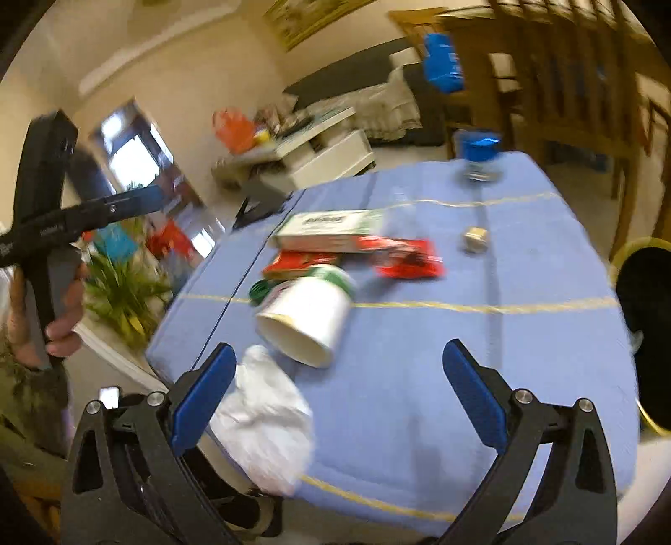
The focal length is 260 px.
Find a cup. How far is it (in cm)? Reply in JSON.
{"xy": [306, 319], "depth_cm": 18.8}
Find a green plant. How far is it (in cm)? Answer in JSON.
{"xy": [122, 294], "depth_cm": 57.7}
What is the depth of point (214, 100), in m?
2.502
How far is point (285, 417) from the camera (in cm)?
18.2
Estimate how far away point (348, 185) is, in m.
0.451
